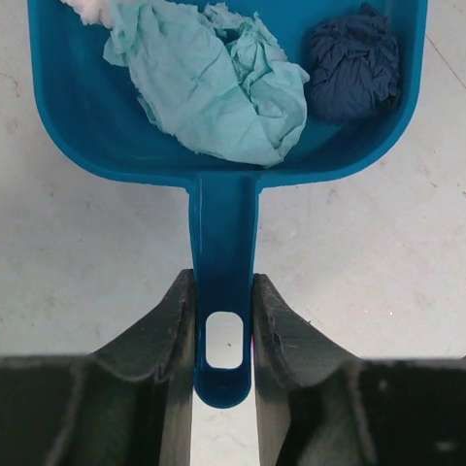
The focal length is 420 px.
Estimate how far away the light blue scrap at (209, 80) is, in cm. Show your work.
Actual span ~ 5.2 cm
Edges: (128, 69), (303, 93)
Span in the image = sqrt((303 - 128)**2 + (93 - 69)**2) = 177 px
Depth = focal length * actual span / span in the image = 420 * 5.2 / 177 = 12.3 cm
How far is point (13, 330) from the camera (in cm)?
21.6
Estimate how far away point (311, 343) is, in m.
0.084
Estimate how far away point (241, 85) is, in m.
0.125
